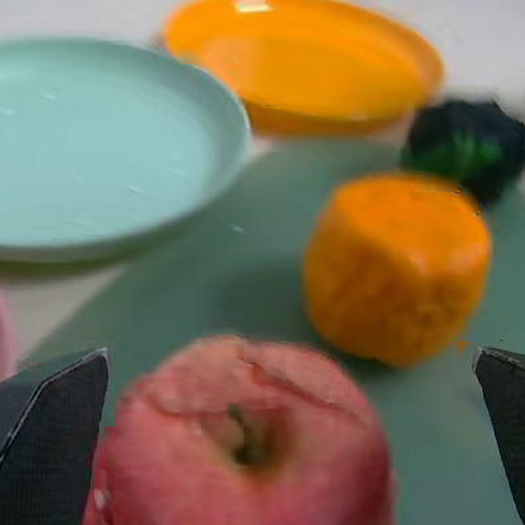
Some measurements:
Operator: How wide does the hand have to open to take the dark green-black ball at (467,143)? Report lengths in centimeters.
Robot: Roughly 6 centimeters.
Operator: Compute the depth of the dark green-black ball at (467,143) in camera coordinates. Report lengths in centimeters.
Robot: Roughly 24 centimeters.
